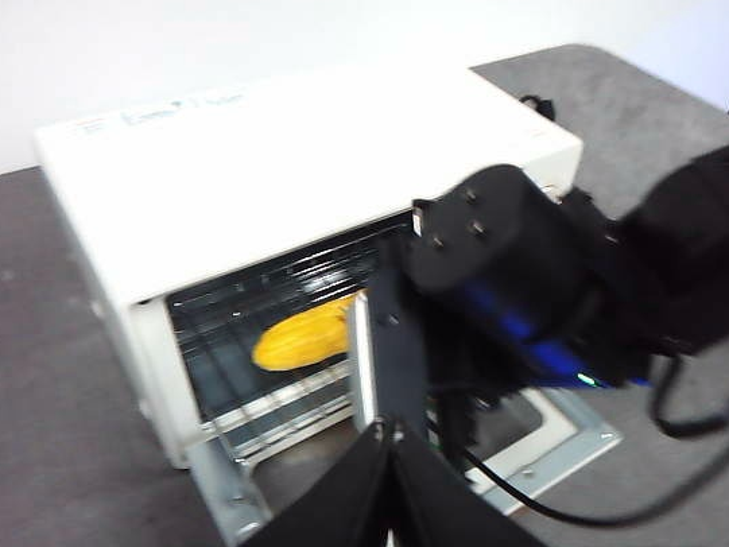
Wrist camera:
Operator: Would you say the oven seen at column 286, row 151 is less than 20cm from the gripper's fingertips?
Robot: No.
Operator: Would you say the corn seen at column 301, row 340 is less than 20cm from the gripper's fingertips?
Robot: No.
